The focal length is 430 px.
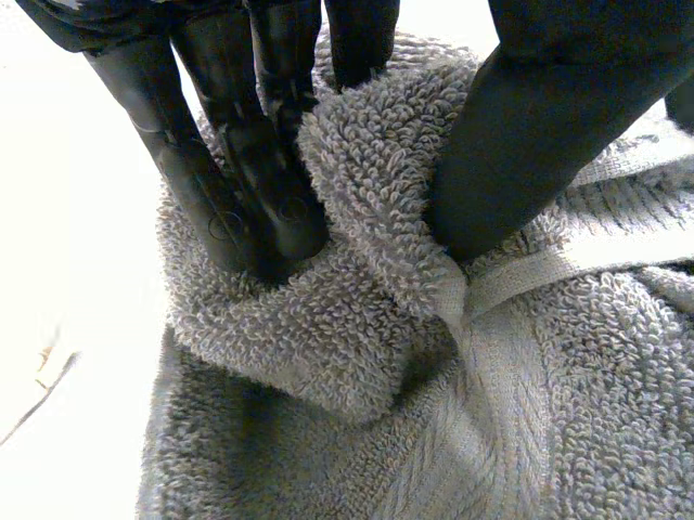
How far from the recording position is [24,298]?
285mm

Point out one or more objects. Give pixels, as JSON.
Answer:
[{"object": "towel", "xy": [368, 185]}]

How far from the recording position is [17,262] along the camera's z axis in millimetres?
300

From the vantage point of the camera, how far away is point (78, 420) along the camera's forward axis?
221 mm

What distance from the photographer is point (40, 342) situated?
0.269m
